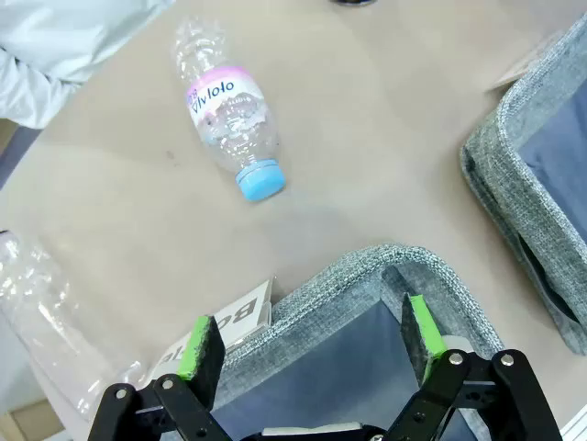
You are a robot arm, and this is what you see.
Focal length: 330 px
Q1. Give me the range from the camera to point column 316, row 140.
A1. 26 centimeters.

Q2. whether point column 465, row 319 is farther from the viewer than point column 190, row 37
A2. no

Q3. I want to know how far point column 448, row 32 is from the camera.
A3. I'd say 25 centimeters.

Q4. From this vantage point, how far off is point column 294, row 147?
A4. 26 centimeters.

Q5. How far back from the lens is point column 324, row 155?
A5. Point column 324, row 155 sits about 25 centimeters away.

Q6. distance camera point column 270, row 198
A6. The depth is 26 centimeters.

